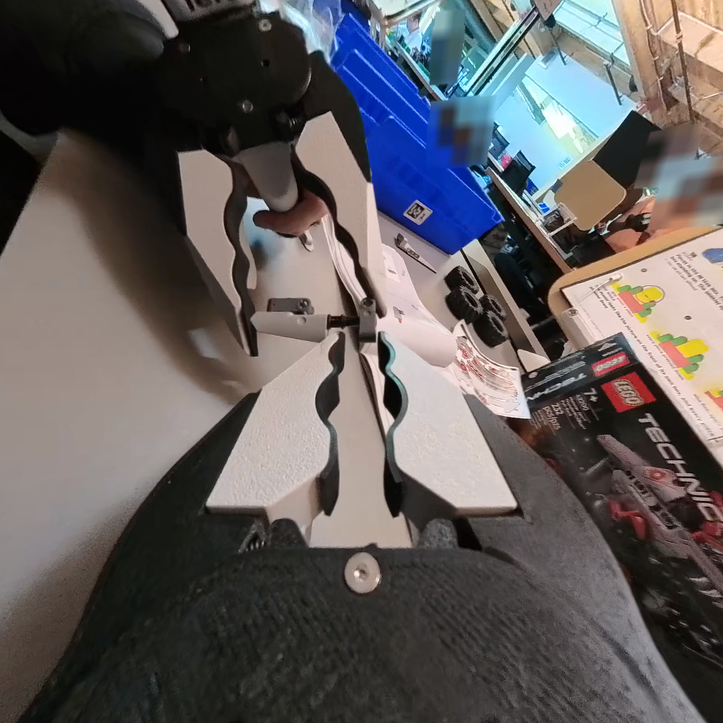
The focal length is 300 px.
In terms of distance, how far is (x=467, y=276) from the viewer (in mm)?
500

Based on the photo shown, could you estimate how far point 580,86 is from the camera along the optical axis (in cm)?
492.8

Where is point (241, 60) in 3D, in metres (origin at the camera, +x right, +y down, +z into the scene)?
(-0.058, -0.145, 0.146)

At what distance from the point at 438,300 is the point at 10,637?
0.435m

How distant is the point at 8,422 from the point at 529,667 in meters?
0.169

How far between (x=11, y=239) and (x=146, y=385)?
0.301 feet

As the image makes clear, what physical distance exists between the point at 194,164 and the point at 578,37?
7.653 m

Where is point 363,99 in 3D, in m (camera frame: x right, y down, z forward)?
(0.004, -0.428, 0.496)

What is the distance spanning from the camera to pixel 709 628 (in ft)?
0.755

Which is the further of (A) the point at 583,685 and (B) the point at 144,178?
(B) the point at 144,178

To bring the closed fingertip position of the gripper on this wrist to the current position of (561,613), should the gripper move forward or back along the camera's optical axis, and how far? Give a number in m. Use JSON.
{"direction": "back", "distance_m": 0.107}

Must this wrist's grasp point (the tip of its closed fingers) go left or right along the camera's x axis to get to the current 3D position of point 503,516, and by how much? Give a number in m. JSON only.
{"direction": "right", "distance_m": 0.029}

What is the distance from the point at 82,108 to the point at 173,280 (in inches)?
5.00

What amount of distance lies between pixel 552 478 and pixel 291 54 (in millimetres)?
206

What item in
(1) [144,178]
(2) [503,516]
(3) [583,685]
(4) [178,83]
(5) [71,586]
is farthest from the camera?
(1) [144,178]

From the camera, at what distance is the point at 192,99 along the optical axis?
14.5cm

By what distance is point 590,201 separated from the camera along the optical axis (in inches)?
64.91

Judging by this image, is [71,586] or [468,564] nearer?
[468,564]

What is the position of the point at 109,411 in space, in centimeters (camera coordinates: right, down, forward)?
(-11.0, 2.2, 13.2)

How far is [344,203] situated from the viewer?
14.7 centimetres

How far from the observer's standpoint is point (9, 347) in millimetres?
122

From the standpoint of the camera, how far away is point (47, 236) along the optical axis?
0.500ft

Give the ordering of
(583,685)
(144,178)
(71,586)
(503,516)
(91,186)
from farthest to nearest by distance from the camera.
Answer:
(144,178) → (91,186) → (71,586) → (503,516) → (583,685)

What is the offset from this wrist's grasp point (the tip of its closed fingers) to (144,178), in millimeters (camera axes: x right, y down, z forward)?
(-152, -114, 60)

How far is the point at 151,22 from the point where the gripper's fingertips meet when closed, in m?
0.248

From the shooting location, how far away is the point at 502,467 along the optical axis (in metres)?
0.071

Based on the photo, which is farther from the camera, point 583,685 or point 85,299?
point 85,299
